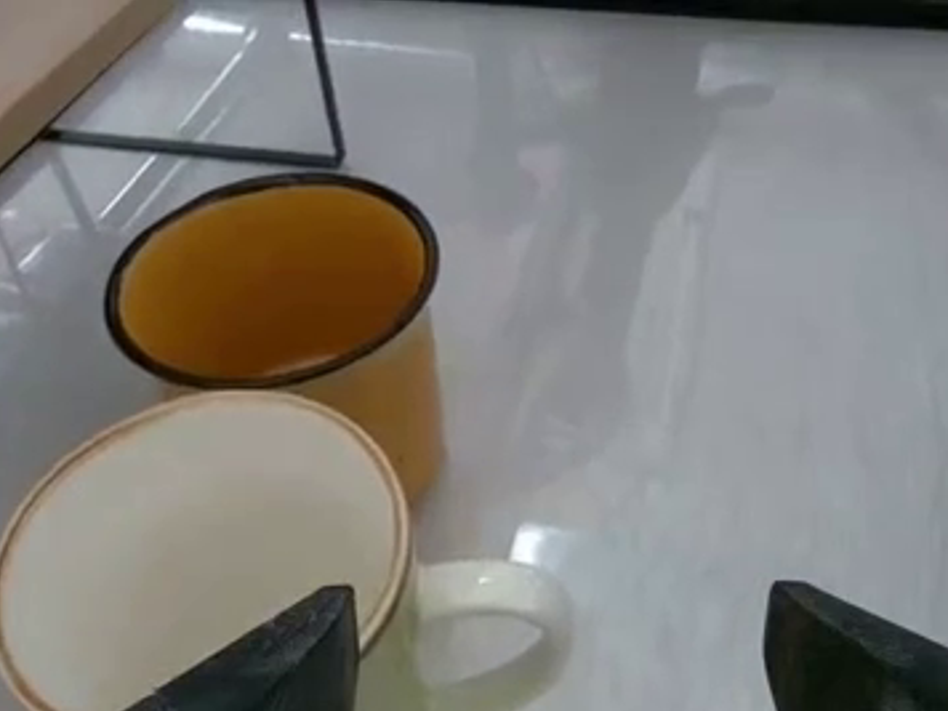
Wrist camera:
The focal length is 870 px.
Scanning this image right to left, as in Arabic, would you reach the amber mug seen at (267, 299) after or before the centre?
1) before 2) after
2

In top-left-origin pixel coordinates, is the y of the cream mug seen at (225, 504) minus the y of the amber mug seen at (267, 299) negative or positive?
1) negative 2) positive
2

If the cream mug seen at (225, 504) and the amber mug seen at (267, 299) were towed in a line straight toward the camera, would the amber mug seen at (267, 299) be in front?
1) yes 2) no
2

